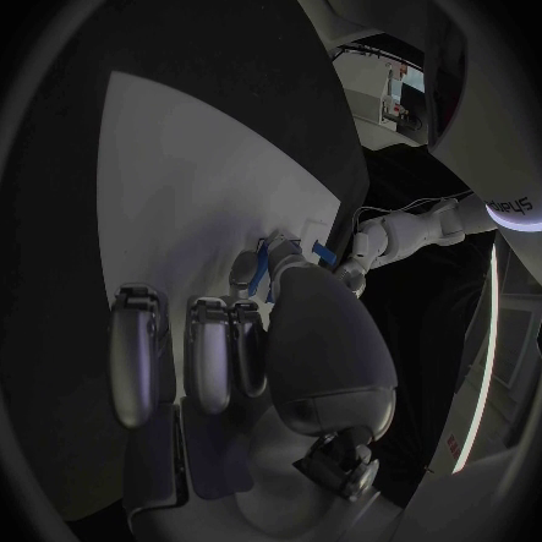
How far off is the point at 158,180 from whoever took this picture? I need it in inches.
2.8 inches

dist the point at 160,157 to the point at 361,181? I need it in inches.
22.3 inches

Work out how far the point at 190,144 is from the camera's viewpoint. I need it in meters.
0.078 meters

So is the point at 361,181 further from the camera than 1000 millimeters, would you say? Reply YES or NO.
NO

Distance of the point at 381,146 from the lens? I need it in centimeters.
114.3 centimeters

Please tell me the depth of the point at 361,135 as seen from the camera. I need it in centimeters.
123.4 centimeters

